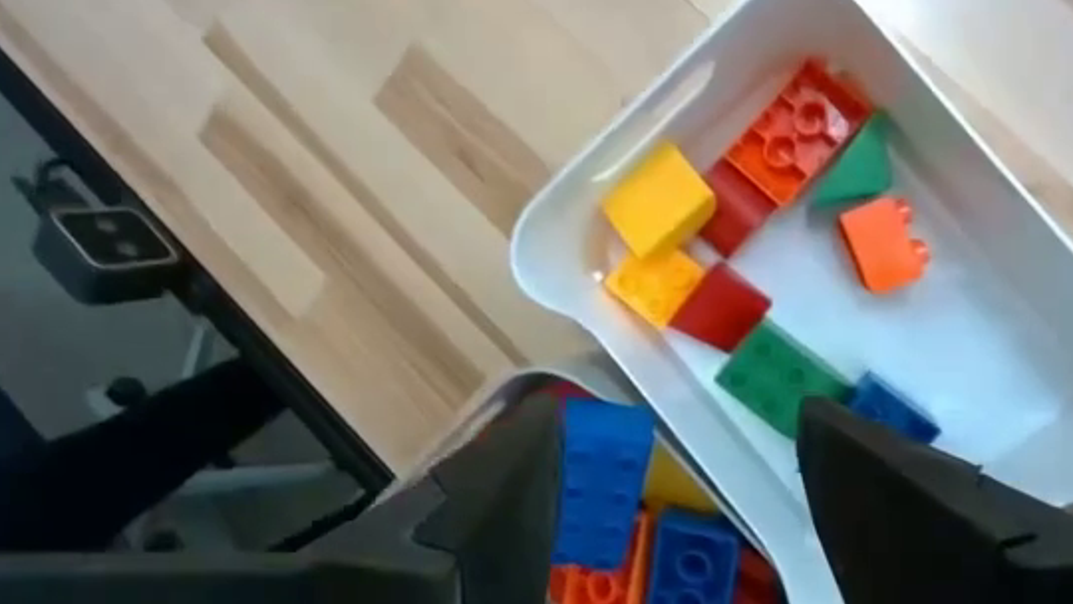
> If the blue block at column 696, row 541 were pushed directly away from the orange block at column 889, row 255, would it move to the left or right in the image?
left
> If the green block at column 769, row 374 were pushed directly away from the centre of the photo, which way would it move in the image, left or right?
right
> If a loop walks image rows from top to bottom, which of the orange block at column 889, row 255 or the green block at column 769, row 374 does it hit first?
the orange block
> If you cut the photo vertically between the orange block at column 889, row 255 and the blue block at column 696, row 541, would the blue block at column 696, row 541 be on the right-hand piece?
no
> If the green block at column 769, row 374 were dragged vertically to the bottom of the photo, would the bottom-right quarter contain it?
yes
